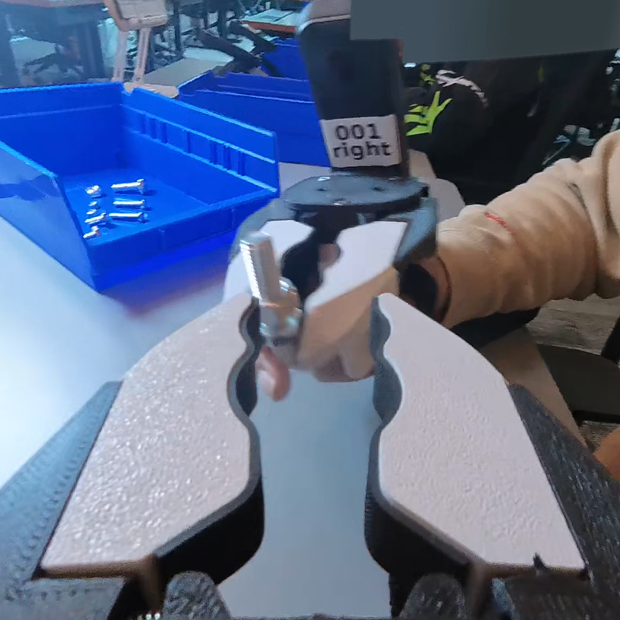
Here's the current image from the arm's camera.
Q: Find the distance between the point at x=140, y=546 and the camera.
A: Around 0.063m.
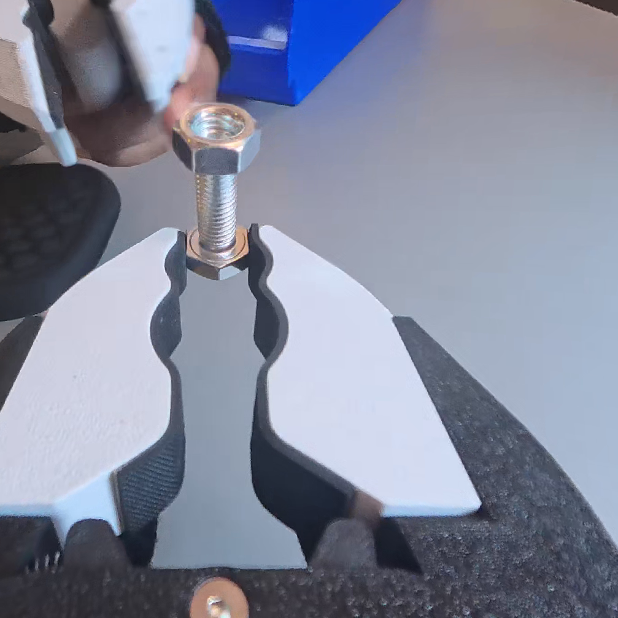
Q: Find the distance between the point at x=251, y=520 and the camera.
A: Around 0.188m.
